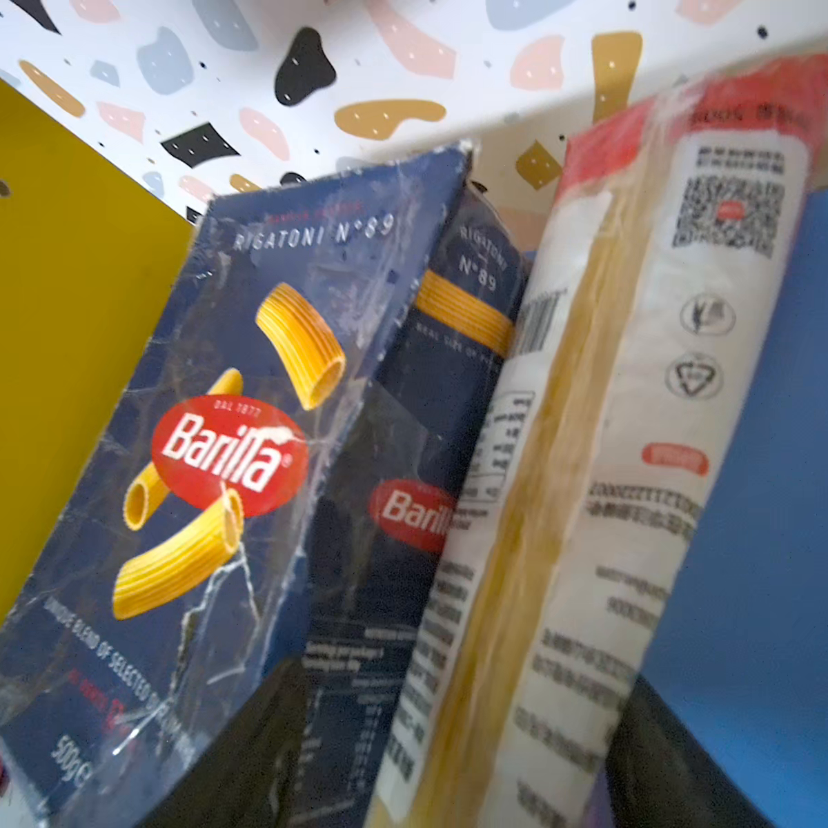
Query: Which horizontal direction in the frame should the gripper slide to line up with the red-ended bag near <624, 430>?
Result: right
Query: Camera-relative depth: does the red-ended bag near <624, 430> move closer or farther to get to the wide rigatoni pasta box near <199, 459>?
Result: farther
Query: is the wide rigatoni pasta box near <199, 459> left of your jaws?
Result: Yes.
